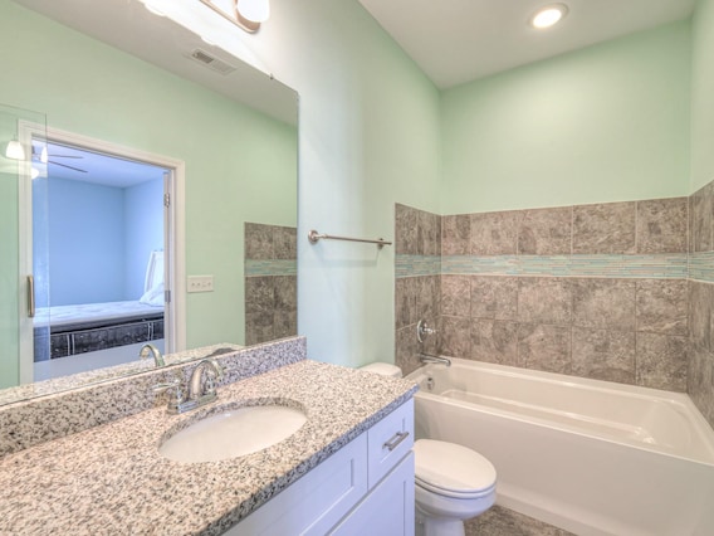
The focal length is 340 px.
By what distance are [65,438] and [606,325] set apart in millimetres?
2717

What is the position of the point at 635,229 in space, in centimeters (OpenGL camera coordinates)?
(173, 24, -214)

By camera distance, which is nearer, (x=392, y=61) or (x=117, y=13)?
(x=117, y=13)

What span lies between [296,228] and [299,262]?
15 centimetres

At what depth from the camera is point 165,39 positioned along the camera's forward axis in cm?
104

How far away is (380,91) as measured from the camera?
2.04m

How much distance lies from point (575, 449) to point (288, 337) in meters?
1.49

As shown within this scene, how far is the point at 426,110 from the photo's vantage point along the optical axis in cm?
258

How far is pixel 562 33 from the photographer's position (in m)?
2.10

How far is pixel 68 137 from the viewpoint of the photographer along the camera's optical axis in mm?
834

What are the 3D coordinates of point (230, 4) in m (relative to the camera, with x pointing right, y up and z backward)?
(-0.45, 0.93, -1.19)

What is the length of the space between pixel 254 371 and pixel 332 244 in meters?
0.70

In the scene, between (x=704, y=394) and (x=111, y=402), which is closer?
(x=111, y=402)

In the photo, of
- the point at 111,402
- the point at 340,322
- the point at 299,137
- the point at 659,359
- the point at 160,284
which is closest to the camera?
the point at 111,402

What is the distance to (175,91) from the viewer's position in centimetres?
107

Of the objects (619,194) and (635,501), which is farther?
(619,194)

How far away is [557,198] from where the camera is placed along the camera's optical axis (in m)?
2.35

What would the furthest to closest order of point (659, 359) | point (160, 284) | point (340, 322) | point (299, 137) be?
point (659, 359) → point (340, 322) → point (299, 137) → point (160, 284)

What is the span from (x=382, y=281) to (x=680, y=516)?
66.1 inches

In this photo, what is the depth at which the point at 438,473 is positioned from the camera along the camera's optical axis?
4.79 feet

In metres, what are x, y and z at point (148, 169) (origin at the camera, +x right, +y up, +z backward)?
(-0.63, 0.30, -1.01)

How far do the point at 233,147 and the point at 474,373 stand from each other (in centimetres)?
224

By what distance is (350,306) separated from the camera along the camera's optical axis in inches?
71.3
